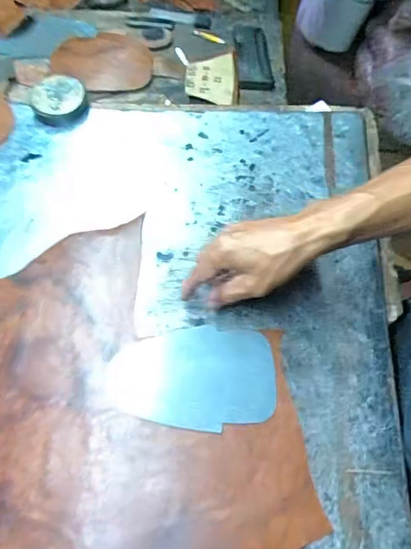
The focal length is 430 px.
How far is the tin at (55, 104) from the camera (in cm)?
60.8
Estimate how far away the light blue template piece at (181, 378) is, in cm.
43.6
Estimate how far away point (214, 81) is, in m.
0.665
